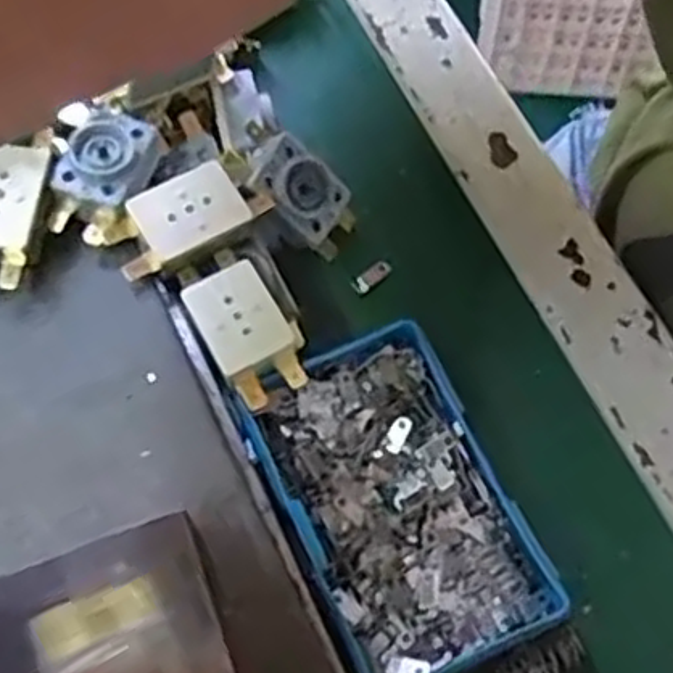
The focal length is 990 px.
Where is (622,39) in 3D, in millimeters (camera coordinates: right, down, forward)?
(339, -352, 1164)

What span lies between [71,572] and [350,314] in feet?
0.483

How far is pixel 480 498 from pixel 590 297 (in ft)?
0.315

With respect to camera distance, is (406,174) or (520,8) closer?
(406,174)

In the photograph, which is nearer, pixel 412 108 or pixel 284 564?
pixel 284 564

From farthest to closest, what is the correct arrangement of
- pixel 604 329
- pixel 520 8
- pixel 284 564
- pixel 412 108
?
pixel 520 8 → pixel 412 108 → pixel 604 329 → pixel 284 564

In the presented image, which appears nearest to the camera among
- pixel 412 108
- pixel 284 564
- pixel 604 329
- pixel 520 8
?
pixel 284 564

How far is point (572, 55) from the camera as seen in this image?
118.6cm

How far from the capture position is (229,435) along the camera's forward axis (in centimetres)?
33.8

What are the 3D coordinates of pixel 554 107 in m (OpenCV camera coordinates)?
(0.285, -0.300, 1.285)

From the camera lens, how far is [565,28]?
1153 millimetres

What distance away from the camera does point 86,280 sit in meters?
0.352

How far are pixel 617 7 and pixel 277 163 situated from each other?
88.8 centimetres

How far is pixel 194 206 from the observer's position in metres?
0.353

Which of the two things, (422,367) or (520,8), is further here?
(520,8)

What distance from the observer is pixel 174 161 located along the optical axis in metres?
0.382

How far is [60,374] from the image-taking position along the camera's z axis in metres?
0.345

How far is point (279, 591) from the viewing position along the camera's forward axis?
31.7cm

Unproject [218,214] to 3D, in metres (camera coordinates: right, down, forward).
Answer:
(-0.042, -0.043, 0.353)

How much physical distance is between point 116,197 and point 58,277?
0.035 m

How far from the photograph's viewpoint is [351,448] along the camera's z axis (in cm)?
34.9

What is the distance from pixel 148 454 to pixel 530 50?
98.3cm

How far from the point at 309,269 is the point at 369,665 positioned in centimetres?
15.1
